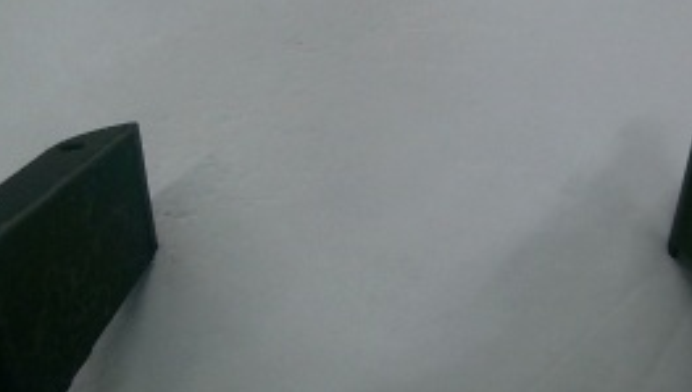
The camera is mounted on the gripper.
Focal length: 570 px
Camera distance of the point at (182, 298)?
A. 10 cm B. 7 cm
A. 10 cm
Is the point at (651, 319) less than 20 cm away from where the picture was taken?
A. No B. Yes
B. Yes
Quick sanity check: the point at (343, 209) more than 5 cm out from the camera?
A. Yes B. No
A. Yes
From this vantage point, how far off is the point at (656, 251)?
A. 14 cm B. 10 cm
B. 10 cm
